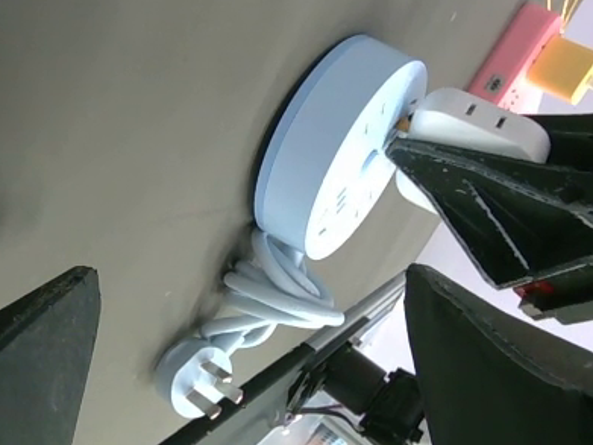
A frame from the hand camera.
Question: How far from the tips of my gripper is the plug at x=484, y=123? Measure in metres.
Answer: 0.140

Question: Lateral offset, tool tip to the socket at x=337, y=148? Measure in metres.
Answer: right by 0.033

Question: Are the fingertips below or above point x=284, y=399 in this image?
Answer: above

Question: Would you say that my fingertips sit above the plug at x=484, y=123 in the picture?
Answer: no

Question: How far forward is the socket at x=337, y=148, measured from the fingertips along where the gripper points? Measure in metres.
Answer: 0.078

